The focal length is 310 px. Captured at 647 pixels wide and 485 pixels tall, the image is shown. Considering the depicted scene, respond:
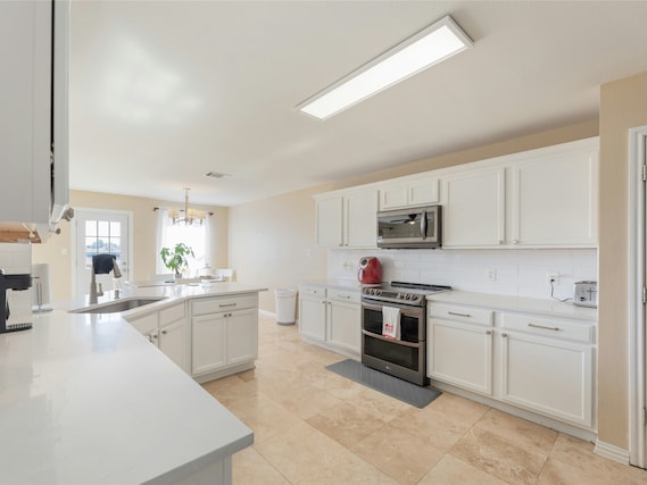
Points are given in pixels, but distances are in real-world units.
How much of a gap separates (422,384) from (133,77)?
325 cm

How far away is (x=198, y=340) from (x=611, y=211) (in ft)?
10.5

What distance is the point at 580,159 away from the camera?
2311mm

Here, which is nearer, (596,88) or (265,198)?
(596,88)

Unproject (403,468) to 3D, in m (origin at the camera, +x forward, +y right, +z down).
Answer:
(1.84, 0.46, 1.33)

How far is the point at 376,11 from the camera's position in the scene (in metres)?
1.39

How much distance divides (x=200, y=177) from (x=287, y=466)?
371cm

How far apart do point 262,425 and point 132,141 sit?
9.03 feet

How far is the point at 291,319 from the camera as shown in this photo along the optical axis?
17.1ft

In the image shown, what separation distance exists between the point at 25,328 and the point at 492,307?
2979mm

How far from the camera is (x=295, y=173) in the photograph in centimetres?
419

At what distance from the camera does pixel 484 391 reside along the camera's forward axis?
99.6 inches

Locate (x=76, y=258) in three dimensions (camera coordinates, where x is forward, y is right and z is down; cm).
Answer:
(528, -424, 27)

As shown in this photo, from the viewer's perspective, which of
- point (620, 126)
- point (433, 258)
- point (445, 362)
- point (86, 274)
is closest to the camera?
point (620, 126)

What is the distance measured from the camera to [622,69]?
182 cm

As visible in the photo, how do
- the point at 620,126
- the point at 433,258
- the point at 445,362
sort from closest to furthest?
the point at 620,126 < the point at 445,362 < the point at 433,258

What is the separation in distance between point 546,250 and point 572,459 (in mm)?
1525

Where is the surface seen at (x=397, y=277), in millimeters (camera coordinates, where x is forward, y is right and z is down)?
(3825, 896, 430)

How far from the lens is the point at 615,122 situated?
1.94 metres

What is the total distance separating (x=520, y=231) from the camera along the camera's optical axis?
103 inches

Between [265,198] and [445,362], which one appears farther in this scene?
[265,198]

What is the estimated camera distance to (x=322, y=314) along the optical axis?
3.91 metres
